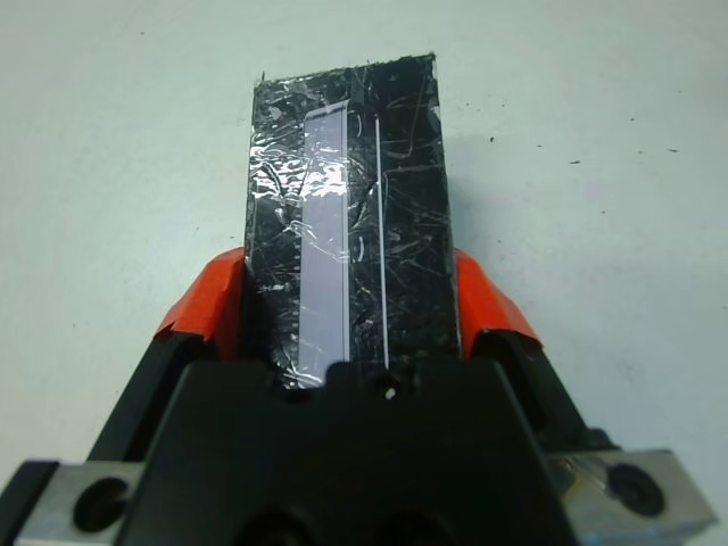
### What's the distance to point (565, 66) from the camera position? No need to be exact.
7 in

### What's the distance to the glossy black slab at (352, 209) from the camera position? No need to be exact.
4 in

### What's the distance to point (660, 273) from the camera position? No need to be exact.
5 in

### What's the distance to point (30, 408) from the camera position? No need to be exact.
6 in

